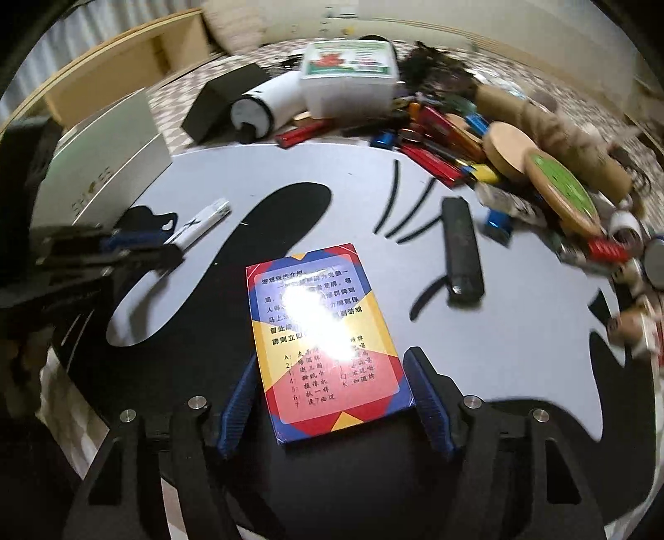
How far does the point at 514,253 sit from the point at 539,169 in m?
0.078

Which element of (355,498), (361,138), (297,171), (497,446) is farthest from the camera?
(361,138)

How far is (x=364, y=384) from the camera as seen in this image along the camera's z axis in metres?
0.098

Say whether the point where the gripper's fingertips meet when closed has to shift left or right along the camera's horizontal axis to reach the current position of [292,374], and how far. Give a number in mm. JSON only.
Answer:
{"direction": "left", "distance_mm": 18}

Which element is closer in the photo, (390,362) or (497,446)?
(497,446)

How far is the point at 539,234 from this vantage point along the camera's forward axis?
15.5 cm

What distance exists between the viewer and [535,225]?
0.525ft

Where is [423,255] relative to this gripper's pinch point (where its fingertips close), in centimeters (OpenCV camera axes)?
(5.4, -5.5, 2.1)

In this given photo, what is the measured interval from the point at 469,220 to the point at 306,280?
4.45 inches

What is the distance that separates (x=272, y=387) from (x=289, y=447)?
0.034m

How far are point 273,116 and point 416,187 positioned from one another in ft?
0.573

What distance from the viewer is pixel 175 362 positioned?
4.89 inches

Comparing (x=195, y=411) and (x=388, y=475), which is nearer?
(x=195, y=411)

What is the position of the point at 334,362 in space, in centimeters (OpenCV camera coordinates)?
(0.0, 3.1, 10.2)

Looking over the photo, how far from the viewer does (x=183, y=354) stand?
0.127 meters

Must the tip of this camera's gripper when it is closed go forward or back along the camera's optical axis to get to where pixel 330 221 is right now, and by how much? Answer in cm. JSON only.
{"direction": "forward", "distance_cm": 4.1}

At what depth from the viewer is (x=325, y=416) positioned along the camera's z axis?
0.300ft

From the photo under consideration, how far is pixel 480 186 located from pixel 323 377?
0.497 ft

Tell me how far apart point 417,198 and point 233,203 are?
14.7 cm

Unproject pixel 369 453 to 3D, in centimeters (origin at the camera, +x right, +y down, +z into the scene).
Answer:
(1.6, 7.5, 9.7)

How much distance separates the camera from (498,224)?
149 mm

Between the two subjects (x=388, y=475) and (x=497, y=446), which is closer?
(x=497, y=446)

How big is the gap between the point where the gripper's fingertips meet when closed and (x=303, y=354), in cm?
3.0

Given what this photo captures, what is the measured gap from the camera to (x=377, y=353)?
0.342ft

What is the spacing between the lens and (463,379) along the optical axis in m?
0.110

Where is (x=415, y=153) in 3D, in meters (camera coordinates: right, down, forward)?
(0.074, -0.121, 0.203)

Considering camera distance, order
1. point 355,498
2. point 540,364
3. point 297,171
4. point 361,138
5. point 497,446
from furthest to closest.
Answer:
point 361,138
point 297,171
point 540,364
point 355,498
point 497,446
